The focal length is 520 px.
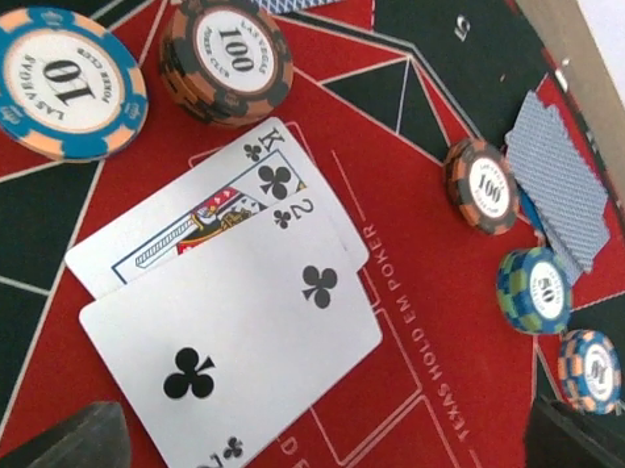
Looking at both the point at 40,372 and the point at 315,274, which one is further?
the point at 315,274

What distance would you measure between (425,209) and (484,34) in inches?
4.64

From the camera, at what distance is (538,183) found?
26.0 centimetres

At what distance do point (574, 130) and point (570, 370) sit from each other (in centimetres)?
14.6

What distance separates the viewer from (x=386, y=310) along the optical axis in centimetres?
19.0

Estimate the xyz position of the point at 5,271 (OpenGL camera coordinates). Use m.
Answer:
(-0.074, -0.009, -0.123)

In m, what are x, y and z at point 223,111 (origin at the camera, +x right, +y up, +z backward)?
(-0.026, 0.035, -0.149)

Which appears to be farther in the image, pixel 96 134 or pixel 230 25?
pixel 230 25

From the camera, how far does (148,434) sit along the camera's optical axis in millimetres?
133

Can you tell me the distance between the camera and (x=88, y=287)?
132 millimetres

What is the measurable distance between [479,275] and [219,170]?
127 mm

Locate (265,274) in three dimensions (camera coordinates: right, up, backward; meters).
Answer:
(-0.015, -0.013, -0.161)

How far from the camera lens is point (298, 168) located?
0.177 meters

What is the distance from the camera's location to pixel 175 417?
0.449 feet

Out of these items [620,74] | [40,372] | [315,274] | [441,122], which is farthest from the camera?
[620,74]

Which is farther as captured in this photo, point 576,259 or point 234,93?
point 576,259

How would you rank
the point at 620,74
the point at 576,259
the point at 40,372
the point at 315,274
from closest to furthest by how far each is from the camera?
1. the point at 40,372
2. the point at 315,274
3. the point at 576,259
4. the point at 620,74

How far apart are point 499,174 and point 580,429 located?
0.161m

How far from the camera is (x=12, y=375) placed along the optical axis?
11.9 cm

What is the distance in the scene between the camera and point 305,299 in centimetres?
16.7

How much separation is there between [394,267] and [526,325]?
7.5cm

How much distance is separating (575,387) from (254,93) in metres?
0.202

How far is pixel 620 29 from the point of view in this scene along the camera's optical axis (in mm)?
370
